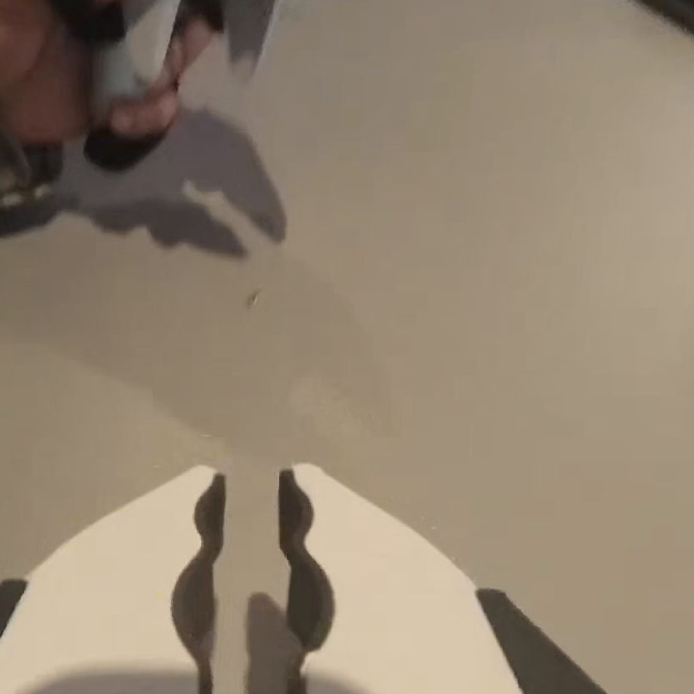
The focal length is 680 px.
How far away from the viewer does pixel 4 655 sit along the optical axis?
0.228 ft

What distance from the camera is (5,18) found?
29.7cm

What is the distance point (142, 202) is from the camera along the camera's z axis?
38.9 cm

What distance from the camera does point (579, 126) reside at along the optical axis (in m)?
0.436

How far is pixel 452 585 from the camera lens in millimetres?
93

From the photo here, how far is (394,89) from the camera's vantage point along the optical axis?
46.7cm
